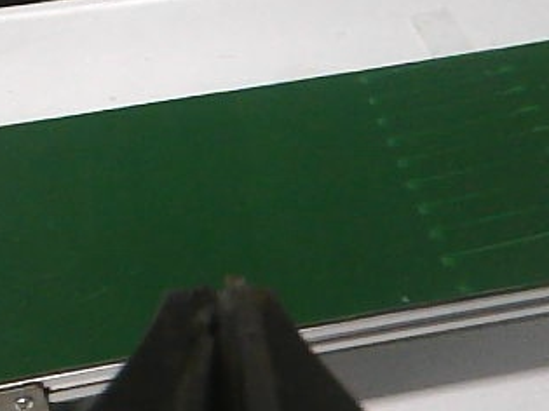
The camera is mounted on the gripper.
real distance pixel (61, 209) to pixel (443, 209) ... 17.7 centimetres
pixel (124, 220)–pixel (129, 93) distance ... 17.6 centimetres
viewer distance to pixel (358, 94) ... 44.9 centimetres
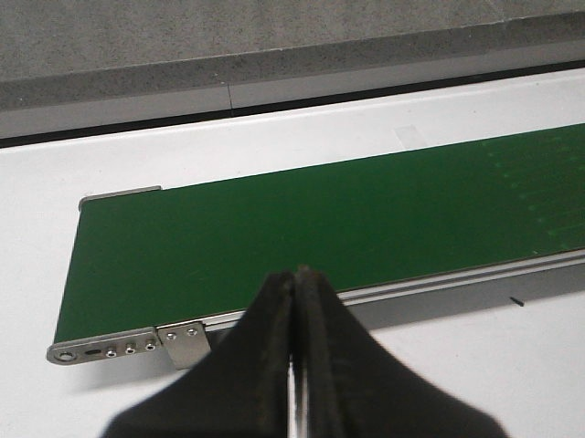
real distance pixel (217, 240) to pixel (227, 282) ... 4.6 centimetres
pixel (499, 282)–pixel (410, 99) distance ... 31.0 centimetres
viewer distance to pixel (227, 282) ... 36.4 centimetres
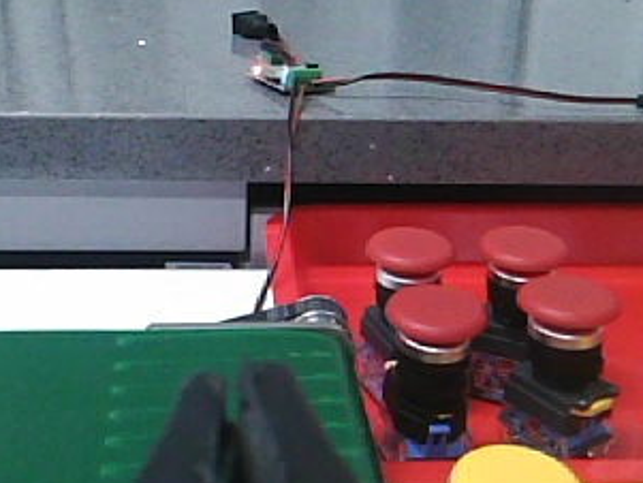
real distance pixel (622, 325) to pixel (99, 206) ... 28.7 centimetres
pixel (374, 255)–pixel (69, 137) distance ... 19.5 centimetres
viewer distance to pixel (99, 206) ... 58.9 centimetres
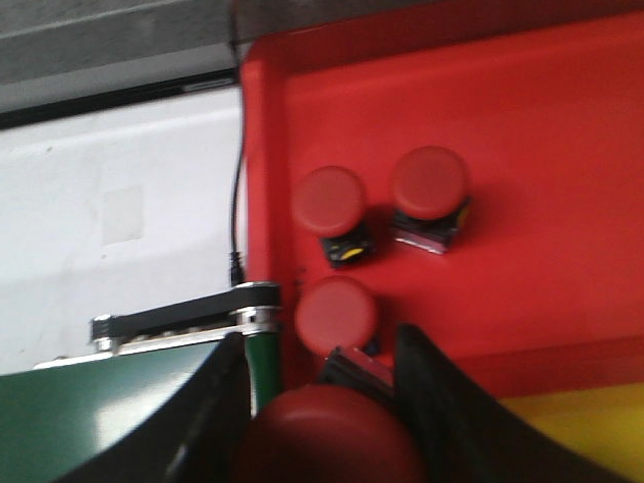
real distance pixel (501, 365) to pixel (260, 329) ... 12.8 centimetres
pixel (219, 296)–pixel (432, 290) distance ... 12.7 centimetres
viewer distance to pixel (621, 380) ... 24.7 centimetres
